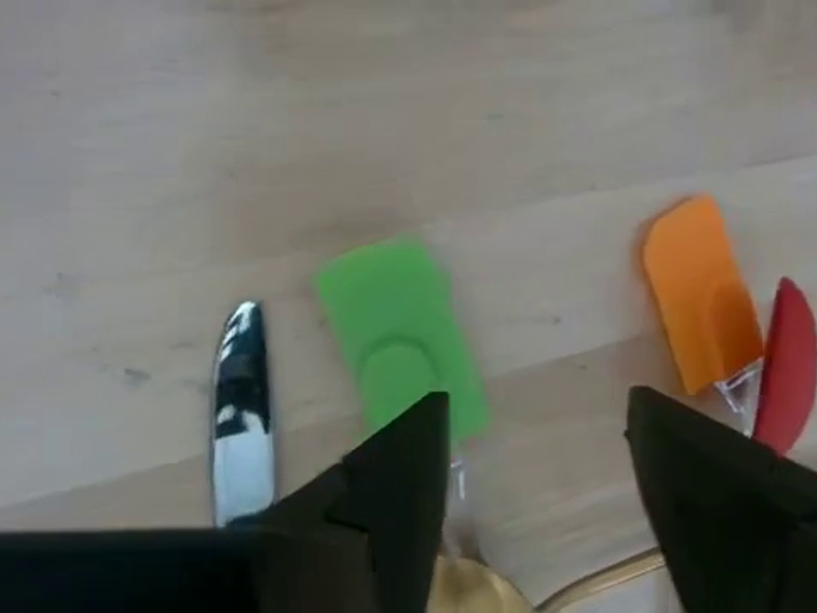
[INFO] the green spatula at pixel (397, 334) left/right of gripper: Left
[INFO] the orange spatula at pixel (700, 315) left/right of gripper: Right
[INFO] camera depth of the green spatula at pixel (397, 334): 0.145 meters
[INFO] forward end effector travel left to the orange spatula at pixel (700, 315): 0.067 meters
